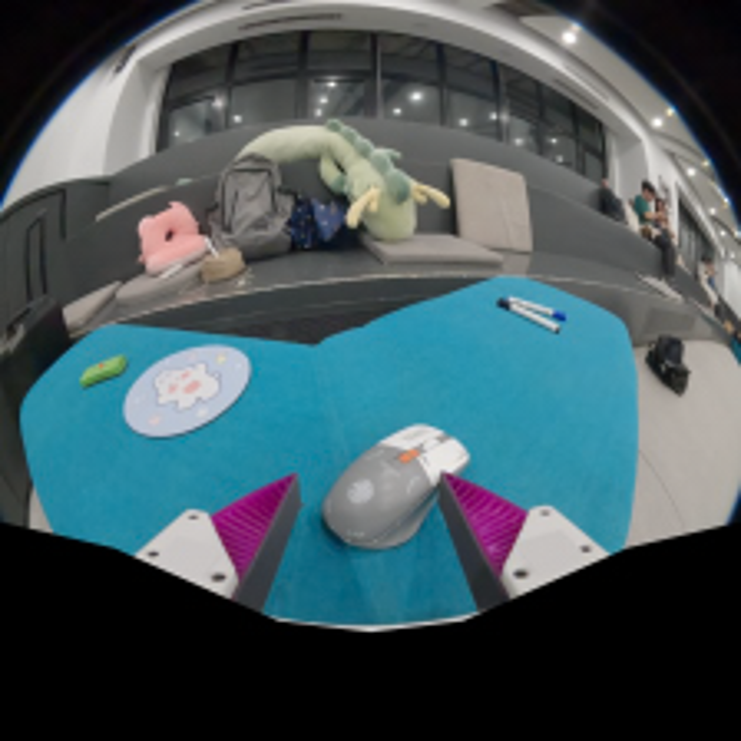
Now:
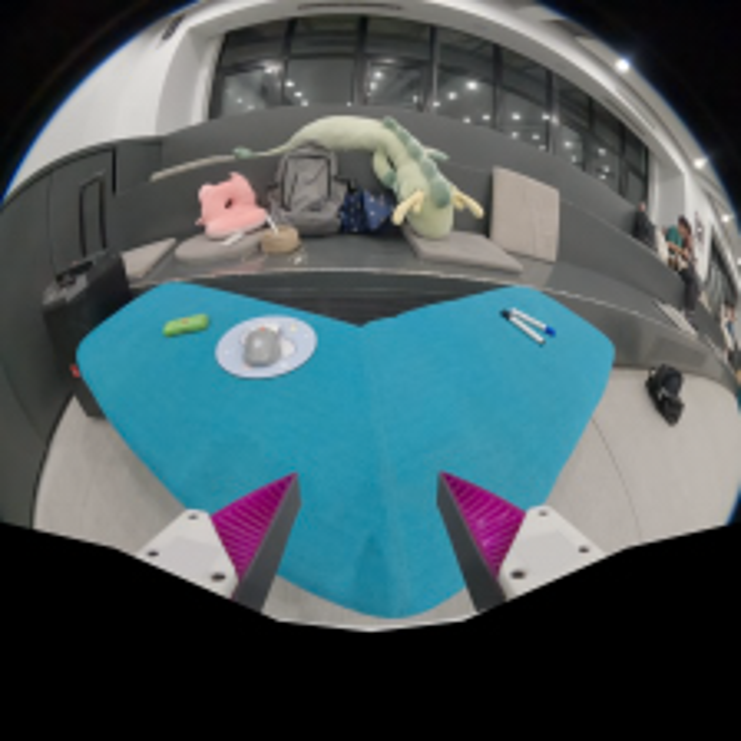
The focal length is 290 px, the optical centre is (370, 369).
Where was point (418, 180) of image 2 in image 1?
[371, 176]
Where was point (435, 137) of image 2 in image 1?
[385, 138]
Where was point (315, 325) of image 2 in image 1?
[250, 351]
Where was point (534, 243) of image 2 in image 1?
[507, 233]
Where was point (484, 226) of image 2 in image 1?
[451, 221]
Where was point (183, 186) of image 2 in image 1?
[127, 224]
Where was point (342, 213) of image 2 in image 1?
[291, 228]
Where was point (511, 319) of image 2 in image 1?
[510, 308]
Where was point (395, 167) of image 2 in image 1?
[344, 169]
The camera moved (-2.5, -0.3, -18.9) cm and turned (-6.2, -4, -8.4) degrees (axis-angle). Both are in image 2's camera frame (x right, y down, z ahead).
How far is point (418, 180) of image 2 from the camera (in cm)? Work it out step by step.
Same point in image 1: (371, 176)
Lens distortion: too large to triangulate
Depth ≈ 95.6 cm
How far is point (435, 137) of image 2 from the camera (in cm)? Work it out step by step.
Same point in image 1: (385, 138)
Lens distortion: too large to triangulate
Depth ≈ 140.5 cm
